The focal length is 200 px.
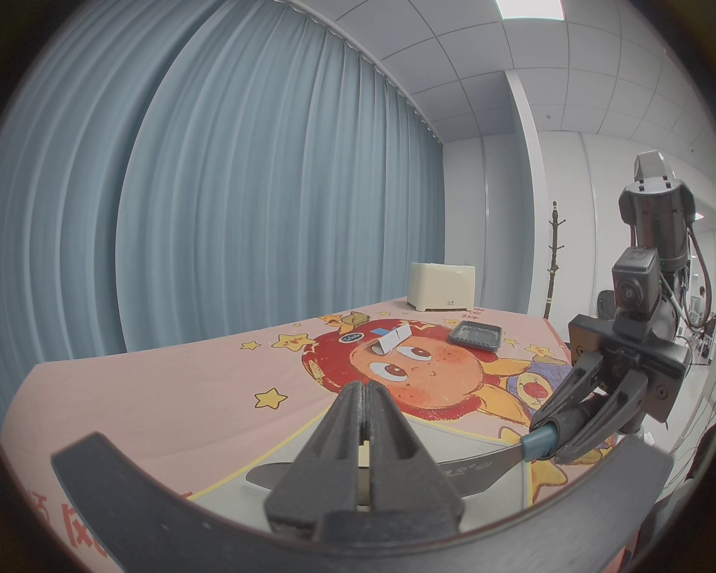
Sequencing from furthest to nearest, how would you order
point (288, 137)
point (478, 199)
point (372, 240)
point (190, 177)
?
1. point (478, 199)
2. point (372, 240)
3. point (288, 137)
4. point (190, 177)

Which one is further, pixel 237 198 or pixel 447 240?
pixel 447 240

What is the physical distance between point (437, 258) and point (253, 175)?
235.3 centimetres

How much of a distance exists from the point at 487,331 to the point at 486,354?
0.13m

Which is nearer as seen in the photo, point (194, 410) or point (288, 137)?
point (194, 410)

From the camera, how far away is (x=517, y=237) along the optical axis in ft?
6.74

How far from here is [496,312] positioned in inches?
23.92

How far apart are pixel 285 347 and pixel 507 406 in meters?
0.34

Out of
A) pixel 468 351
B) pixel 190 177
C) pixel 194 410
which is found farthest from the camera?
pixel 190 177

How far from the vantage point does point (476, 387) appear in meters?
0.22

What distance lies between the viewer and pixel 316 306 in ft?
3.76

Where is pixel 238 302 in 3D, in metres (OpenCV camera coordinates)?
(-0.534, 0.077, 0.793)

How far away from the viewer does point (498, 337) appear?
37.2cm

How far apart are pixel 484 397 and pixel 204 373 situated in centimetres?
37.0

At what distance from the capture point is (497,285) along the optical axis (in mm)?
2284

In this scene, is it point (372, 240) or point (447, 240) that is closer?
point (372, 240)

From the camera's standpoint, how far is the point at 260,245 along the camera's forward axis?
33.08 inches

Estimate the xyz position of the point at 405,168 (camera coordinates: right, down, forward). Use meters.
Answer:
(0.476, -1.152, 1.709)

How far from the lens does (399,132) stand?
5.226 feet

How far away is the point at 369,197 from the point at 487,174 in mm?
2138

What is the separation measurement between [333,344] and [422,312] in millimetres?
363

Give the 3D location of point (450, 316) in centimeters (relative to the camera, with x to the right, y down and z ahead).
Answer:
(29.0, 9.8, 56.5)

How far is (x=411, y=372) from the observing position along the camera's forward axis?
0.864 feet
